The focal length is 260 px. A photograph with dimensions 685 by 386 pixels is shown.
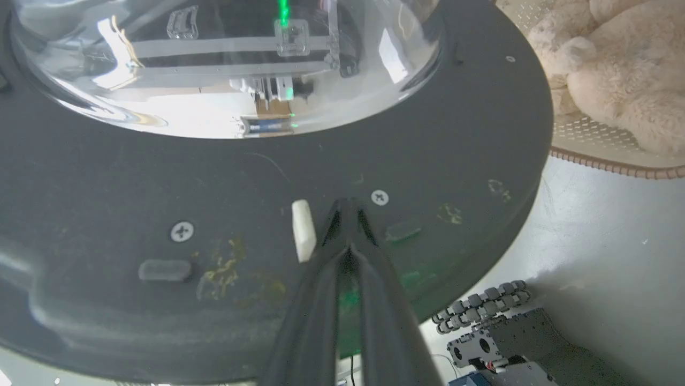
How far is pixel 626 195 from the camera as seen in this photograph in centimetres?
36.5

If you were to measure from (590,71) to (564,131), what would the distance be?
84 mm

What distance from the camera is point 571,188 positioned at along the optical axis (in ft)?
1.447

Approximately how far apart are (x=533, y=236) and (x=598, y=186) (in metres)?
0.148

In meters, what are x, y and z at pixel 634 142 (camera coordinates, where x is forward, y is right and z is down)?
(0.281, 0.331, -0.053)

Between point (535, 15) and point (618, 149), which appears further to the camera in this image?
point (535, 15)

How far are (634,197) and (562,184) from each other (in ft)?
0.338

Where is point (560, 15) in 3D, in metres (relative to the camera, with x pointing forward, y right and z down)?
(0.320, 0.279, -0.222)

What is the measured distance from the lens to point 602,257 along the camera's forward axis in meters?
0.400

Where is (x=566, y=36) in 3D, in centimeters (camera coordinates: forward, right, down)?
(29.6, 26.5, -18.0)

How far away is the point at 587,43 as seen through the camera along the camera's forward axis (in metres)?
0.266

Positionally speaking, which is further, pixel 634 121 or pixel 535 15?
pixel 535 15

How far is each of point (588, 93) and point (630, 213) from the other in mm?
206

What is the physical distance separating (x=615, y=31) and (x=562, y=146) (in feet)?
0.427

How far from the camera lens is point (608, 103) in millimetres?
287

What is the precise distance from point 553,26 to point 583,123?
13.4 centimetres

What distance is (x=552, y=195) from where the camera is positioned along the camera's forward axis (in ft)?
1.556

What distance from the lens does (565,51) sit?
0.280m

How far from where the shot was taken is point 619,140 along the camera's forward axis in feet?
0.966

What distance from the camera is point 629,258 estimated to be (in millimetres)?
368
